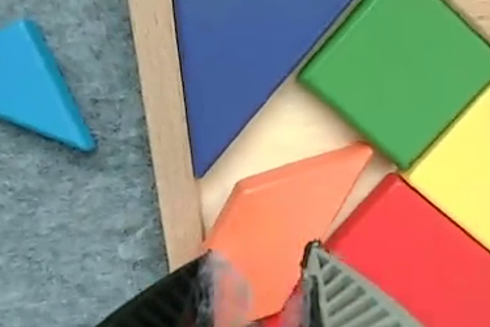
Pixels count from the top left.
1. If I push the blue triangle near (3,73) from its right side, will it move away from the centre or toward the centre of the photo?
away from the centre
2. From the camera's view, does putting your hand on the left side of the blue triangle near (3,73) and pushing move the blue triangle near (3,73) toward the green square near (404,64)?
yes
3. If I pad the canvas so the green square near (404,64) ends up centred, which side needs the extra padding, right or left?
right
